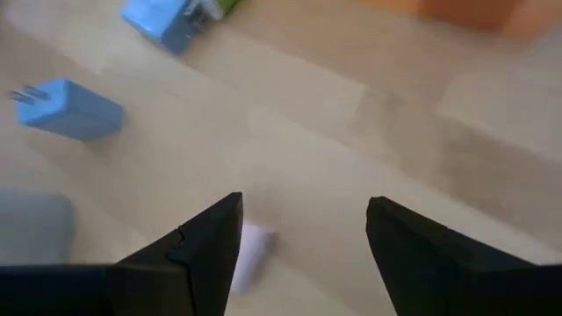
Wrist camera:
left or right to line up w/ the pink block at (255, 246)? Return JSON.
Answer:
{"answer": "left"}
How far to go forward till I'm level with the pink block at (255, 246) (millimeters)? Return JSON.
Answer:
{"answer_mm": 73}
